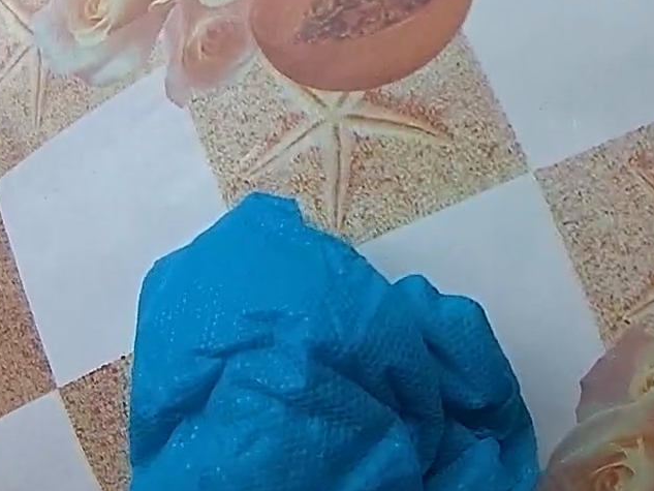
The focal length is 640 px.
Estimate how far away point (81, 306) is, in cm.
15.6
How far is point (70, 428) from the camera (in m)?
0.161
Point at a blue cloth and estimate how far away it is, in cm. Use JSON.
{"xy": [335, 429], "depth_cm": 9.7}
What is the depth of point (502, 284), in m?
0.132
